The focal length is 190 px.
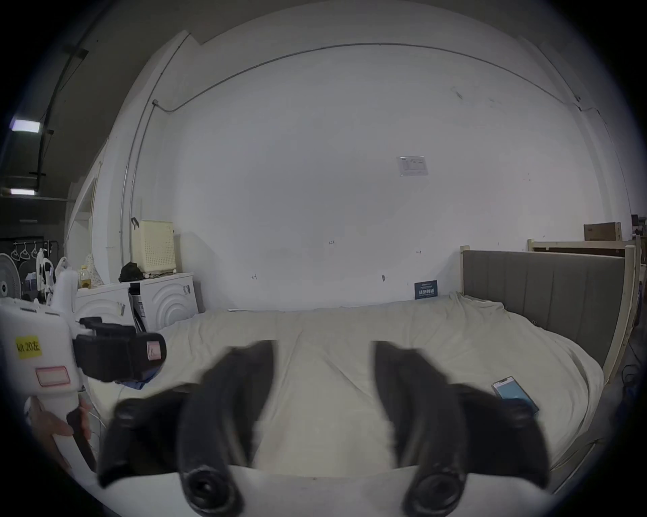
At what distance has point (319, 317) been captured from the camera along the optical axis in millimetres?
1109

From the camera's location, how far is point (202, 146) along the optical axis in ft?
5.022

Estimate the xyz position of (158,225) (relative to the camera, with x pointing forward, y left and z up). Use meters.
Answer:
(1.275, 1.474, 0.294)

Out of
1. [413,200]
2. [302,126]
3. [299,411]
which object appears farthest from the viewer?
[302,126]

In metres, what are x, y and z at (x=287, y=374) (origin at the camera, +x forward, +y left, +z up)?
(0.556, 0.120, -0.386)

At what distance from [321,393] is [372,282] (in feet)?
3.098

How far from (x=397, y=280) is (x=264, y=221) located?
108.2cm

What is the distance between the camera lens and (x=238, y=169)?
1.455 m

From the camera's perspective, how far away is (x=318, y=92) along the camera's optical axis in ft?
4.267

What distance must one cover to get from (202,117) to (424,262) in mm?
2714

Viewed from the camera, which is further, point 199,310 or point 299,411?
point 199,310

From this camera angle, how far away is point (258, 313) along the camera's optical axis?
128.5 centimetres

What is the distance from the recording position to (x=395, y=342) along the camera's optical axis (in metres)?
0.682

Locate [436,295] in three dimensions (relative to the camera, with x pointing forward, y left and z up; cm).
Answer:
(122.2, -82.3, -27.0)

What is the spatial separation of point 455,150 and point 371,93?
2.818 ft

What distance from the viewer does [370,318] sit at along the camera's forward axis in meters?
0.994

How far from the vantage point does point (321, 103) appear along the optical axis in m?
1.302

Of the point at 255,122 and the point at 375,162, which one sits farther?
the point at 255,122

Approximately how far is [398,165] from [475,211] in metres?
0.703

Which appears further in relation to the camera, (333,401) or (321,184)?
(321,184)

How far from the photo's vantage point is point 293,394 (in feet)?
1.498

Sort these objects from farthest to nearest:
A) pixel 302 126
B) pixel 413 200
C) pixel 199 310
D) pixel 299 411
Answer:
1. pixel 199 310
2. pixel 302 126
3. pixel 413 200
4. pixel 299 411

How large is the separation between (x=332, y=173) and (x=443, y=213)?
869 mm
